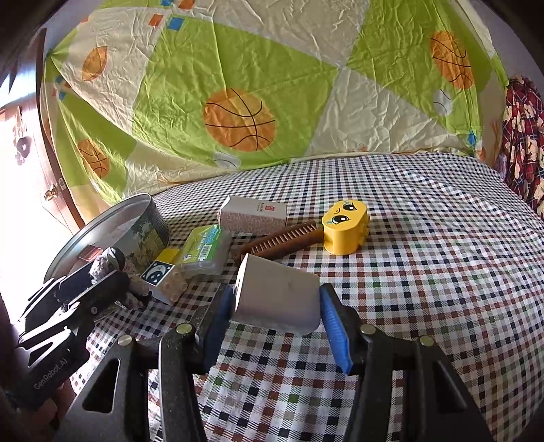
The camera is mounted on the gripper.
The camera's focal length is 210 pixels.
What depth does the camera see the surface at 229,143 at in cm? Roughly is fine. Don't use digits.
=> Forty-three centimetres.
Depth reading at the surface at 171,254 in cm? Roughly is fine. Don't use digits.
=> Twenty-two centimetres.
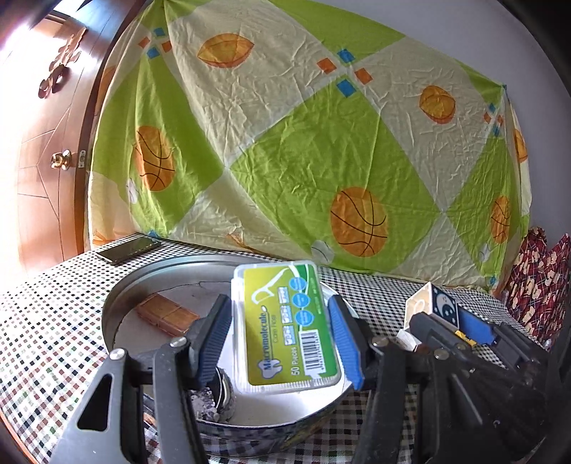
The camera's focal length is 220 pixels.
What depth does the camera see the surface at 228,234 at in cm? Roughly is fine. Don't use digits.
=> Fifty-one centimetres.
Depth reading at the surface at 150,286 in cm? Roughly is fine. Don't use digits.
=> Twenty-five centimetres.
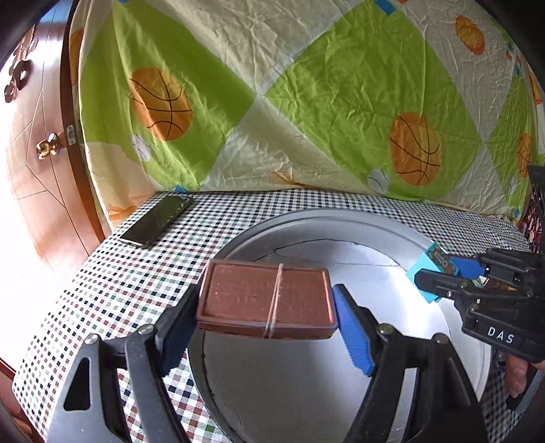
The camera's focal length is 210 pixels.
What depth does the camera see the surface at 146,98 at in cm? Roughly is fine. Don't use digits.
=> Twenty-eight centimetres.
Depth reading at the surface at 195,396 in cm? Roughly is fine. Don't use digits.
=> Twelve centimetres.
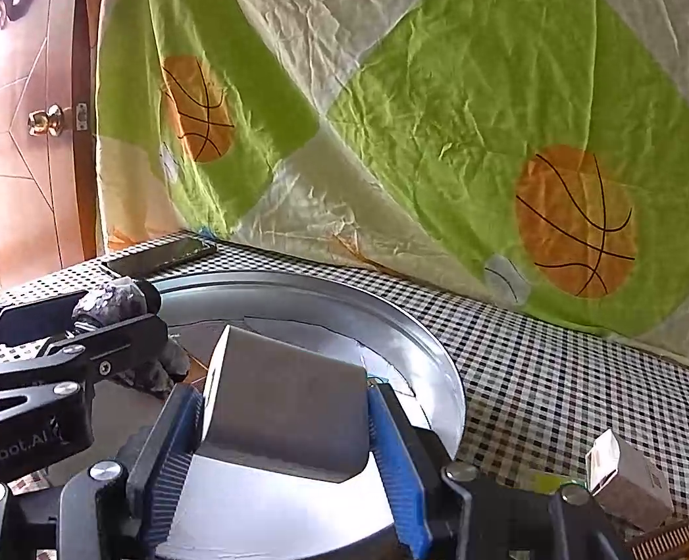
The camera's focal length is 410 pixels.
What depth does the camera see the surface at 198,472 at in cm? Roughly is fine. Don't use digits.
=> Twenty-one centimetres.
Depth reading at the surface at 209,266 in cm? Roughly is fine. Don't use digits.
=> Fifty-one centimetres.
